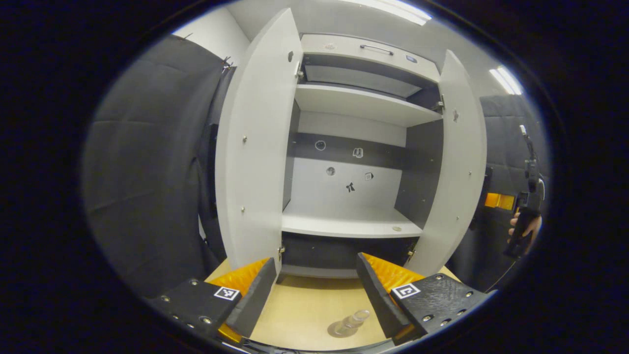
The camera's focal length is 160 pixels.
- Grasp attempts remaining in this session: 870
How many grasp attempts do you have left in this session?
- 870 grasp attempts
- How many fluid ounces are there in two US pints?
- Two US pints contain 32 US fluid ounces.
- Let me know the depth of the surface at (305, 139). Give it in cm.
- 66.7cm
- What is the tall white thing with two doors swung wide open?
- A cabinet
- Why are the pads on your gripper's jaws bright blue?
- The pads on my gripper's jaws are orange, not blue.
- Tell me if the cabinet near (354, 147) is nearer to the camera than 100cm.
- yes
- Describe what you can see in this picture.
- A white cabinet with its two doors open stands in front of a two-jawed gripper with orange pads, with a small clear object on the light wooden surface below and dark curtain-like material at the sides.
